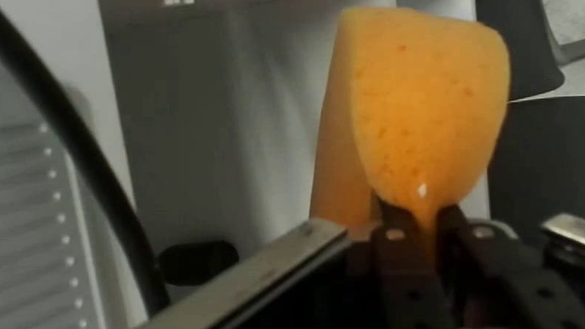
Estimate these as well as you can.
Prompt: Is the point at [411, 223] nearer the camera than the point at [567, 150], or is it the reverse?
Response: The point at [411, 223]

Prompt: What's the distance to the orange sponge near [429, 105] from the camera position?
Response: Roughly 14.3 centimeters

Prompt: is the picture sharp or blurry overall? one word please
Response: blurry

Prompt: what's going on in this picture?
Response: a gripper seems to be holding a spongy orange object in front of a grey and white background, with a black cable on the left.

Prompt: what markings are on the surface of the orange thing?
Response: small darker spots

